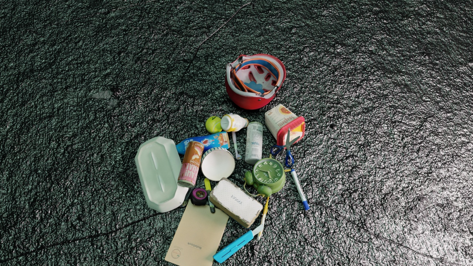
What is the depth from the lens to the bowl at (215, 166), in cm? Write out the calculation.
Edges: (201, 164), (235, 164)
Physical span parallel to the image plane ≈ 11.7 cm
Span in the image = 235 - 201 = 34 px
Focal length ≈ 340 px
Depth = focal length * physical span / span in the image = 340 * 11.7 / 34 = 117.0 cm
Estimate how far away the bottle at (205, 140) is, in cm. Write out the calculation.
Edges: (176, 147), (229, 139)
Physical span parallel to the image plane ≈ 18.8 cm
Span in the image = sqrt((229 - 176)^2 + (147 - 139)^2) = 54 px
Depth = focal length * physical span / span in the image = 340 * 18.8 / 54 = 118.4 cm
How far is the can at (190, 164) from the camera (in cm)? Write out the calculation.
Edges: (196, 141), (185, 187)
Physical span parallel to the image plane ≈ 15.5 cm
Span in the image = sqrt((196 - 185)^2 + (187 - 141)^2) = 47 px
Depth = focal length * physical span / span in the image = 340 * 15.5 / 47 = 112.1 cm
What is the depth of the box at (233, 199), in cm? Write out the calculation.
Edges: (214, 187), (256, 218)
Physical span parallel to the image plane ≈ 17.1 cm
Span in the image = sqrt((256 - 214)^2 + (218 - 187)^2) = 52 px
Depth = focal length * physical span / span in the image = 340 * 17.1 / 52 = 111.8 cm
